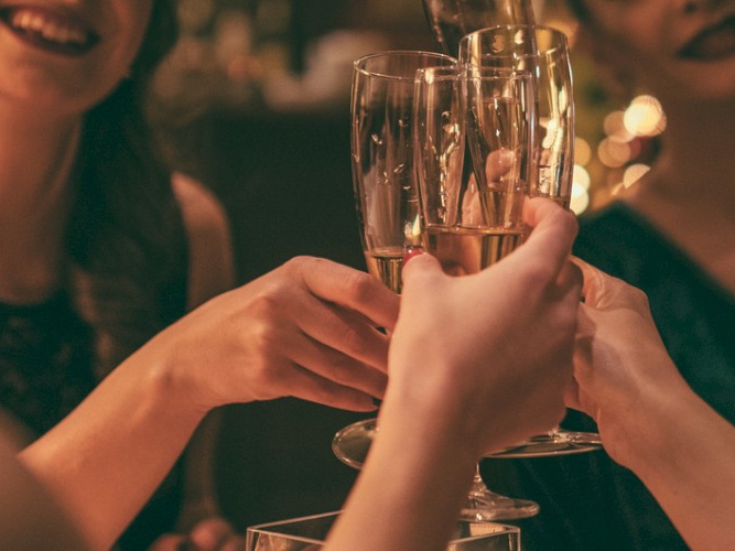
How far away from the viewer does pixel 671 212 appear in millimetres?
1586

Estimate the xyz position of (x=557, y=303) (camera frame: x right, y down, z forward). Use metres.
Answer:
(0.10, 0.01, 0.72)

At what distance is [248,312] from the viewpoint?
37.7 inches

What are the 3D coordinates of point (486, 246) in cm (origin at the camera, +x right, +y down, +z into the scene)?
(7, -2, 82)

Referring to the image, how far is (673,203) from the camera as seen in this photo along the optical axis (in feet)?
5.23

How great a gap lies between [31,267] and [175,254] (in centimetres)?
16

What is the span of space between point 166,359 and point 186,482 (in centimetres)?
39

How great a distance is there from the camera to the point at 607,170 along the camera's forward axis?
1911mm

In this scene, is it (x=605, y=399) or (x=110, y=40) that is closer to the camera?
(x=605, y=399)

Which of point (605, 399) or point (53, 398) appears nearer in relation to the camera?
point (605, 399)

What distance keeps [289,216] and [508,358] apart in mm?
1061

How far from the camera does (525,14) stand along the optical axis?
0.98 meters

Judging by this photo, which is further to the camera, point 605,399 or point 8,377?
point 8,377

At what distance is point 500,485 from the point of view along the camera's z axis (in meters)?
1.34

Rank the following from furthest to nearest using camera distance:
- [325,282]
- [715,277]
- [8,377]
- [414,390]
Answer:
[715,277]
[8,377]
[325,282]
[414,390]

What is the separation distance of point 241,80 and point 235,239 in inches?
44.4

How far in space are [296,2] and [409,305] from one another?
272cm

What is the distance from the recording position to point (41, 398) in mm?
1312

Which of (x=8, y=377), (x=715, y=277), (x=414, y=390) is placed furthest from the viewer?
(x=715, y=277)

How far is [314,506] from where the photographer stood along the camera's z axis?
1516mm

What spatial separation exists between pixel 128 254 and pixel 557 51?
62 cm

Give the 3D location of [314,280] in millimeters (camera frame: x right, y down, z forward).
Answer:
(-32, 3, 911)

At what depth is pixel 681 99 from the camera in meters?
1.56
